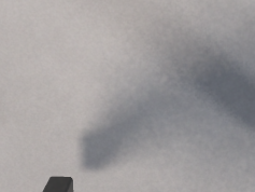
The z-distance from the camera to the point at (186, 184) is 17.3cm.
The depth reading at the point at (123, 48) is 15.7cm.
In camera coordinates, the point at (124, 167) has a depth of 17.3cm.
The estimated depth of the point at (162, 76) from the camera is 15.9cm.
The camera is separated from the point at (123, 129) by 16.8cm.
